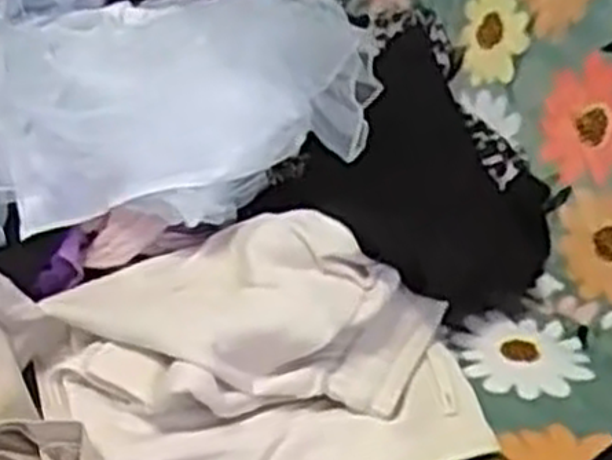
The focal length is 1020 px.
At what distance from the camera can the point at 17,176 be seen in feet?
2.790

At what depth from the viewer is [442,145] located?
1022 millimetres

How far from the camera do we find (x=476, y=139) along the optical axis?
103.4 cm

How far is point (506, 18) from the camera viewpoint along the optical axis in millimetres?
1036

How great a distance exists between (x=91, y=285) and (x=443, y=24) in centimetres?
48.3

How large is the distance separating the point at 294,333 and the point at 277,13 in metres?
0.265

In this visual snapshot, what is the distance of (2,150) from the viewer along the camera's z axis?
83.7 cm

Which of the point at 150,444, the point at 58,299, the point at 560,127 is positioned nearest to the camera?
the point at 150,444

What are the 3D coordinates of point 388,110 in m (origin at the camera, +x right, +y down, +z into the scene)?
(0.081, -0.118, 1.027)

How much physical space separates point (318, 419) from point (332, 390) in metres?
0.026

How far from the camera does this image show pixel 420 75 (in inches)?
41.87

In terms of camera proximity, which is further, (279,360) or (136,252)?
(136,252)

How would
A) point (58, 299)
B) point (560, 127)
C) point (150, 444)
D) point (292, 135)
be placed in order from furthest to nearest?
1. point (560, 127)
2. point (292, 135)
3. point (58, 299)
4. point (150, 444)

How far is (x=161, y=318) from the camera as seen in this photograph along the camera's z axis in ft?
2.428

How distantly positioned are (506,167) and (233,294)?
14.16 inches

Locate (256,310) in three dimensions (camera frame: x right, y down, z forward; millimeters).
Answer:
(-36, 59, 750)

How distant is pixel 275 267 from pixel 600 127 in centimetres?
35.3

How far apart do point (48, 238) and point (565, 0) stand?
0.537m

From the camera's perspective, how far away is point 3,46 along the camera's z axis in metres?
0.841

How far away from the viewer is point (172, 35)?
2.864 ft

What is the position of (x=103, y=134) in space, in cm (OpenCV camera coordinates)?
(-16.5, -7.8, 82.4)

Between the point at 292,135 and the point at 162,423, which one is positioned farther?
the point at 292,135

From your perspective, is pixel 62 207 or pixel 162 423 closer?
pixel 162 423
